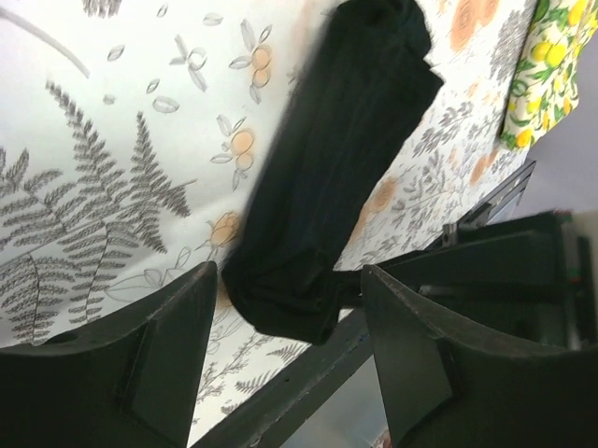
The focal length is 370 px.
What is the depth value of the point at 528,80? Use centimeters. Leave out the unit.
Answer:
38.3
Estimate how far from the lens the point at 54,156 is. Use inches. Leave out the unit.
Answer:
4.5
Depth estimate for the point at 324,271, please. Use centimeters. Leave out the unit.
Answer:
20.2
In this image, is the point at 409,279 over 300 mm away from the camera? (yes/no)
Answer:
No
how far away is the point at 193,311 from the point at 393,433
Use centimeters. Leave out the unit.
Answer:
7.0
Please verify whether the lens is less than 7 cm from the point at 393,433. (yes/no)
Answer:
No
